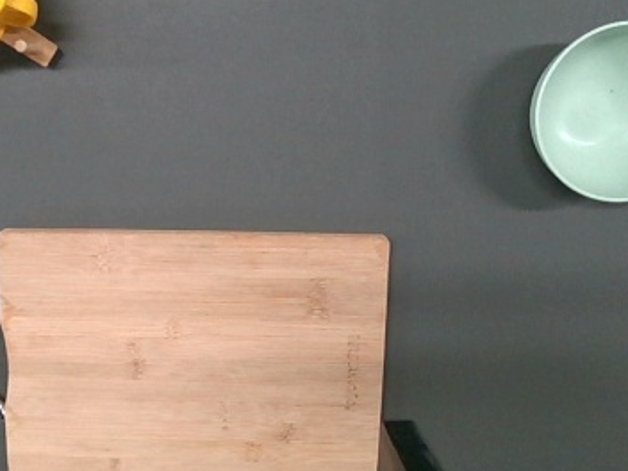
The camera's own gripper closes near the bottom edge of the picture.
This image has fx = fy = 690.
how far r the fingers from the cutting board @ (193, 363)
around 43.9cm
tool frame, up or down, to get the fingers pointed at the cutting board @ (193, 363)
down
